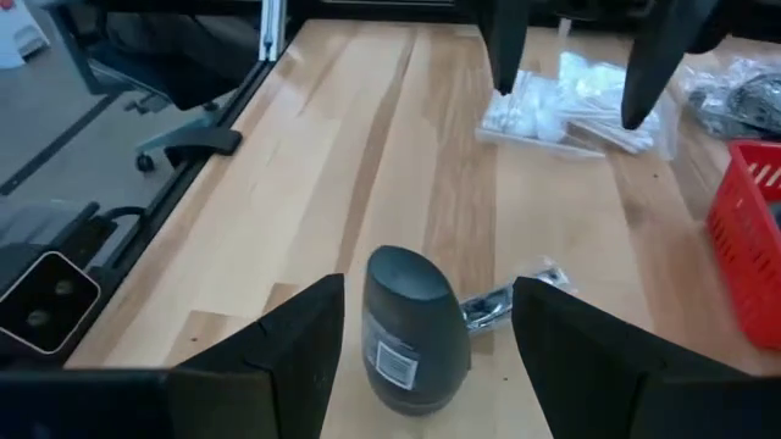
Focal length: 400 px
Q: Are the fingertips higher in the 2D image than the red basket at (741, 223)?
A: No.
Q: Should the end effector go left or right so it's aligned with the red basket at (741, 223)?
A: It's right for the red basket at (741, 223).
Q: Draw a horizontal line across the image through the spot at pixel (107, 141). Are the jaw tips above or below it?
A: The jaw tips appear below the spot at pixel (107, 141) in the image.
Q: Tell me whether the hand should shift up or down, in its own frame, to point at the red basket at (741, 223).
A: It's down.
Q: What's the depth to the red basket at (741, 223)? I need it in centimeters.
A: 21.5 centimeters.
